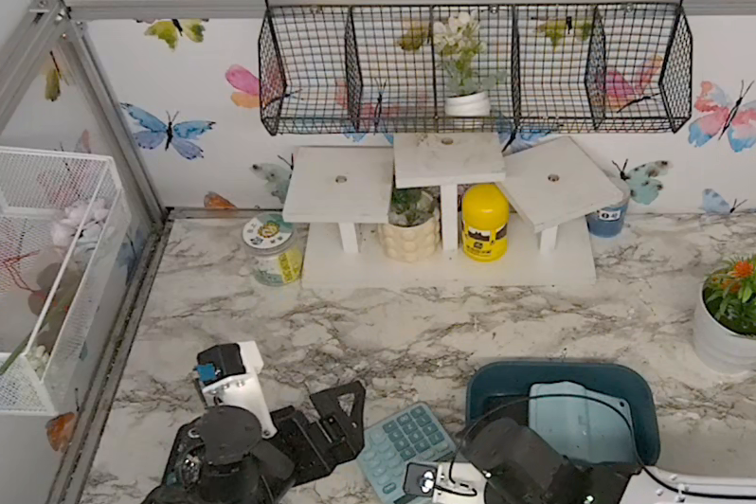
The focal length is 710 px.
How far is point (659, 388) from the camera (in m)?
1.019
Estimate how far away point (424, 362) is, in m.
1.045
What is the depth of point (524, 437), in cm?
65.0
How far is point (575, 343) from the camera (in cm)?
106.9
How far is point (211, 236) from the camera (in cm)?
120.7
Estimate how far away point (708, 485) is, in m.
0.568
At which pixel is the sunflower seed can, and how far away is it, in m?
(279, 246), 1.080 m
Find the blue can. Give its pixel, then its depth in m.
(607, 223), 1.174 m
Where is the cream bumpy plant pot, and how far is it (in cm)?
(413, 224), 113.0 cm
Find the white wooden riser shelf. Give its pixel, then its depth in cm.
(472, 212), 108.7 cm
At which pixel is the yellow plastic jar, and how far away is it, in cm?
(484, 206), 107.7 cm
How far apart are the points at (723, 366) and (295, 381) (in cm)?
61.5
